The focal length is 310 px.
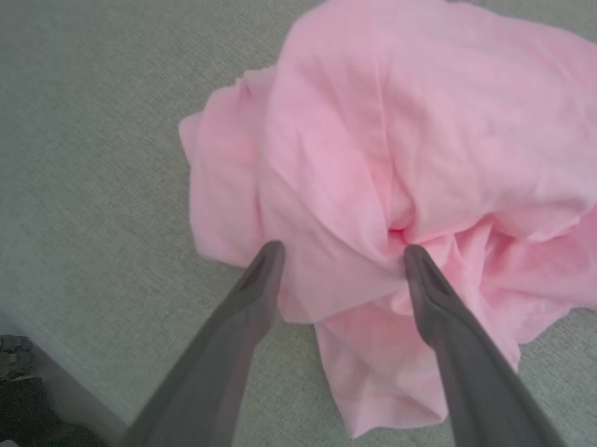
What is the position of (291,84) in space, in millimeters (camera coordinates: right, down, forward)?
(-2, -43, 96)

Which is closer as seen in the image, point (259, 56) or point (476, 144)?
point (476, 144)

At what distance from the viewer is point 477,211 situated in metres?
0.097

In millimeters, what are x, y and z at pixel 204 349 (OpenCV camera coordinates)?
(-20, 28, 70)

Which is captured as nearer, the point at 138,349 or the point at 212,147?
the point at 212,147

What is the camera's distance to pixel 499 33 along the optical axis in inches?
4.89

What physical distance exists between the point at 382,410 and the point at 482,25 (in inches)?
7.05

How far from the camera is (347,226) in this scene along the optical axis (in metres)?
0.096

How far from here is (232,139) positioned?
11.7 centimetres

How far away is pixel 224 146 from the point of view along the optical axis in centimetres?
11.6

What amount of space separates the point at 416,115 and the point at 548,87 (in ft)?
0.227

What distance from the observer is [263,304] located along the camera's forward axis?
0.088 metres

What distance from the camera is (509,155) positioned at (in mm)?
93

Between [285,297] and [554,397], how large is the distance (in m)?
0.150

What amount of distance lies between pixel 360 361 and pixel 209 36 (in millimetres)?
205

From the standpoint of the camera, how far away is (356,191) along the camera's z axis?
0.097 metres

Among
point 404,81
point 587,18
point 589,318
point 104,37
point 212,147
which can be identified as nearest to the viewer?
point 404,81

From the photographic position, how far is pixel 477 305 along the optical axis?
4.61 inches

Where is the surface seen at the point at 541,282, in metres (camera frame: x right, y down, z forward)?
(0.108, 0.027, 0.126)

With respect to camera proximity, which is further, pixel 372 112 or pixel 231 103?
pixel 231 103

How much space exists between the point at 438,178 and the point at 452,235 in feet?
0.085

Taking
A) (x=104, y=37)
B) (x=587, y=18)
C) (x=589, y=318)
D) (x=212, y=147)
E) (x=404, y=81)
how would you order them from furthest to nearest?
(x=587, y=18), (x=104, y=37), (x=589, y=318), (x=212, y=147), (x=404, y=81)

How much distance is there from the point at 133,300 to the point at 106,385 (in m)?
0.044
